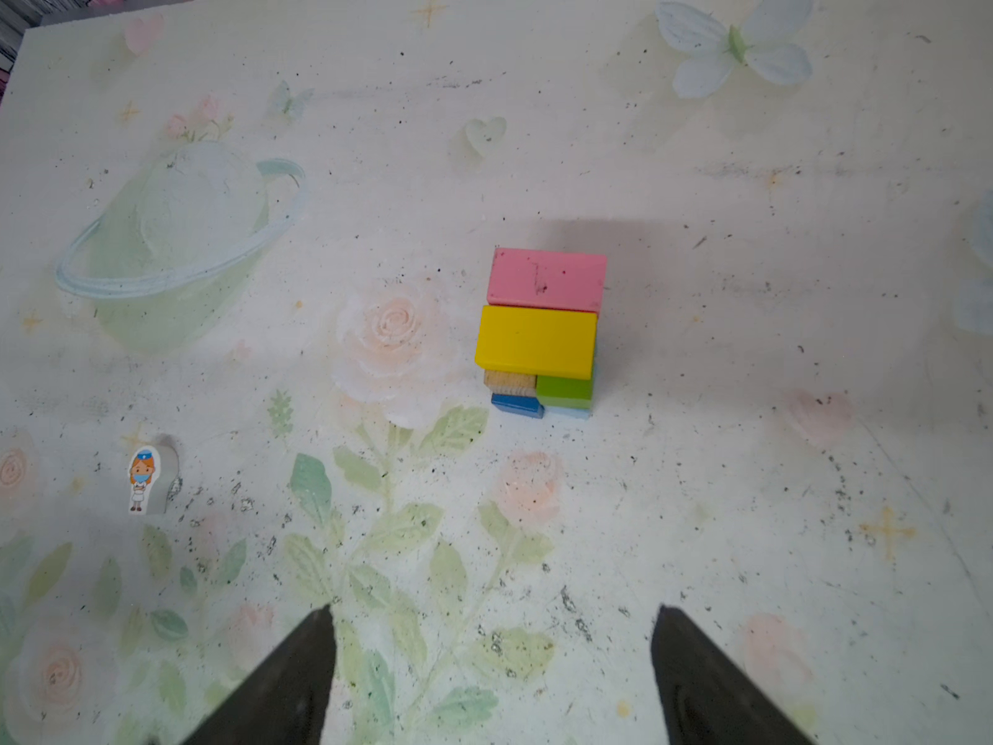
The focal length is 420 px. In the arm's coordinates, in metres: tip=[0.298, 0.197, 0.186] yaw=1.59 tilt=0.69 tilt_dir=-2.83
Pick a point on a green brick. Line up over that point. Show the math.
Green brick: at (561, 392)
Going straight down, the gripper lands at: (556, 533)
Error right in the image ≈ 0.010 m
Error up in the image ≈ 0.074 m
Image right, in the arm's axes = (cos(yaw), sin(yaw)) = (cos(1.59), sin(1.59)) = (-0.019, 1.000)
Image up, in the arm's axes = (-sin(yaw), cos(yaw)) = (-1.000, -0.019)
Move = error right * image right + error up * image up = 0.010 * (-0.019, 1.000) + 0.074 * (-1.000, -0.019) = (-0.074, 0.009) m
New position = tip + move = (0.298, 0.197) + (-0.074, 0.009) = (0.224, 0.206) m
Length of the move = sqrt((-0.074)^2 + 0.009^2) = 0.075 m
Lined up already (within 0.02 m)? 0.075 >= 0.02, so no
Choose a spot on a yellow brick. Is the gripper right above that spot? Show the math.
Yellow brick: at (532, 339)
Going straight down, the gripper lands at: (556, 533)
Error right in the image ≈ -0.002 m
Error up in the image ≈ 0.096 m
Image right, in the arm's axes = (cos(yaw), sin(yaw)) = (cos(1.59), sin(1.59)) = (-0.019, 1.000)
Image up, in the arm's axes = (-sin(yaw), cos(yaw)) = (-1.000, -0.019)
Move = error right * image right + error up * image up = -0.002 * (-0.019, 1.000) + 0.096 * (-1.000, -0.019) = (-0.096, -0.004) m
New position = tip + move = (0.298, 0.197) + (-0.096, -0.004) = (0.202, 0.193) m
Length of the move = sqrt((-0.096)^2 + (-0.004)^2) = 0.096 m
Lined up (within 0.02 m)? 0.096 >= 0.02, so no
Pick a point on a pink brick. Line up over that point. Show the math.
Pink brick: at (553, 280)
Going straight down, the gripper lands at: (556, 533)
Error right in the image ≈ 0.008 m
Error up in the image ≈ 0.125 m
Image right, in the arm's axes = (cos(yaw), sin(yaw)) = (cos(1.59), sin(1.59)) = (-0.019, 1.000)
Image up, in the arm's axes = (-sin(yaw), cos(yaw)) = (-1.000, -0.019)
Move = error right * image right + error up * image up = 0.008 * (-0.019, 1.000) + 0.125 * (-1.000, -0.019) = (-0.125, 0.006) m
New position = tip + move = (0.298, 0.197) + (-0.125, 0.006) = (0.173, 0.203) m
Length of the move = sqrt((-0.125)^2 + 0.006^2) = 0.125 m
Lined up already (within 0.02 m)? 0.125 >= 0.02, so no
